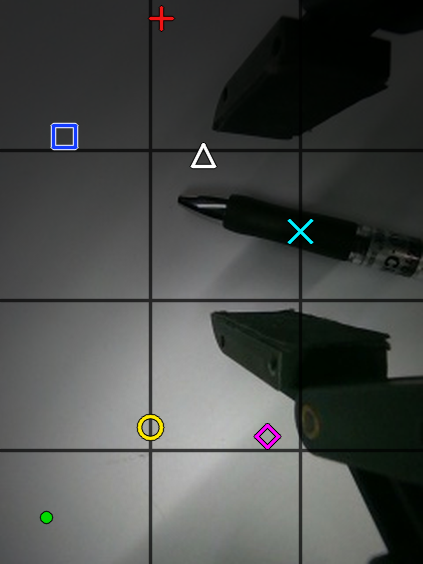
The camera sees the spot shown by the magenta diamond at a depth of 12.9 cm.
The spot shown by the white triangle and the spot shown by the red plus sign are 5.1 cm apart.
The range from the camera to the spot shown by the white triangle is 12.7 cm.
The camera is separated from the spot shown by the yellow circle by 13.6 cm.
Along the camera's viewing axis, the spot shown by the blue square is 13.6 cm out.
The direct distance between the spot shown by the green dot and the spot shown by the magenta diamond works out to 8.9 cm.
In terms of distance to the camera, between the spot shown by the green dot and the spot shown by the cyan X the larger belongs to the spot shown by the green dot.
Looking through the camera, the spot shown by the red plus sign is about 12.7 cm away.
